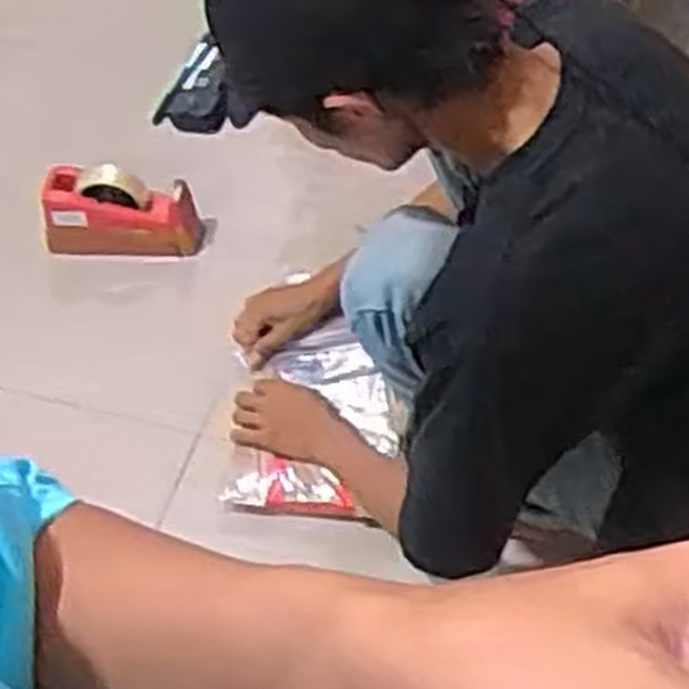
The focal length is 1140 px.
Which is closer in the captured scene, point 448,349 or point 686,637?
point 686,637

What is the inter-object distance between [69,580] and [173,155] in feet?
5.137

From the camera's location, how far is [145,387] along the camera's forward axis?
1.385 metres

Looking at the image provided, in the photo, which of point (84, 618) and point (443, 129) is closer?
point (84, 618)

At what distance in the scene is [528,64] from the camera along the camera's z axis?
875mm

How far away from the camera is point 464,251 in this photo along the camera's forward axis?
2.878ft

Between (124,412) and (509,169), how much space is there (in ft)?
2.189

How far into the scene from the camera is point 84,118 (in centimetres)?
191.8

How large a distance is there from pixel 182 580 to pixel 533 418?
54.7cm

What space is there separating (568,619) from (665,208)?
0.602 m

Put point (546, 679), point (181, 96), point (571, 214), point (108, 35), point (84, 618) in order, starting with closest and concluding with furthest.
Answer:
point (546, 679)
point (84, 618)
point (571, 214)
point (181, 96)
point (108, 35)

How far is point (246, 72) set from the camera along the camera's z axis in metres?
0.850

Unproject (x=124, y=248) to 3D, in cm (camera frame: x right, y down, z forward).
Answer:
(-28.3, -12.3, 148.9)

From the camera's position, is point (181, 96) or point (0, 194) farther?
point (0, 194)

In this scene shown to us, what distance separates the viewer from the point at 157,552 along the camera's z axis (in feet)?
1.398

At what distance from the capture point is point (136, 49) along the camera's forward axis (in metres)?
1.870

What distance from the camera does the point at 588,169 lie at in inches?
33.81

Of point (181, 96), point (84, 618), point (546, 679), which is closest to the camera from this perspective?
point (546, 679)

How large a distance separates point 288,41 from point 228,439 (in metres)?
0.565

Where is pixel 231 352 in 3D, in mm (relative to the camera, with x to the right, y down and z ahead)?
(-133, 10, 1360)

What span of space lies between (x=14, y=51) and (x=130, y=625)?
166.2 centimetres

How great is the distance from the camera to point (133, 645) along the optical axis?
1.310ft

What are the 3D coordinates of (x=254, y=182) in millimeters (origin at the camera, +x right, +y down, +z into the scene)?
(-139, -250, 1790)
